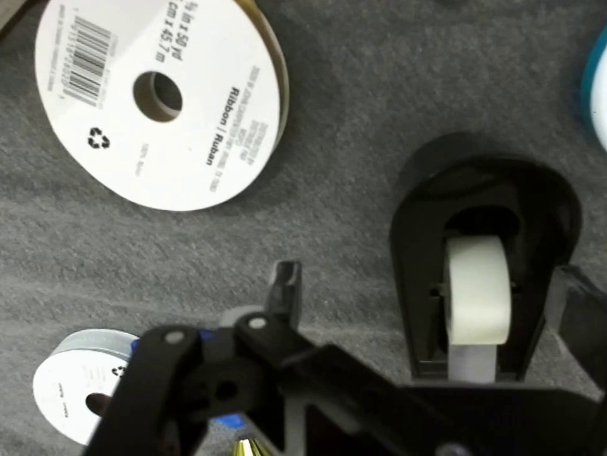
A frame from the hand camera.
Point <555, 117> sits 189 millimeters from the camera.
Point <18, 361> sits 307 millimeters from the camera.
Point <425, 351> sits 189 millimeters from the camera.
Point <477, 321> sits 161 millimeters from the camera.
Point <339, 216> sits 226 millimeters from the camera.
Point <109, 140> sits 206 millimeters from the camera.
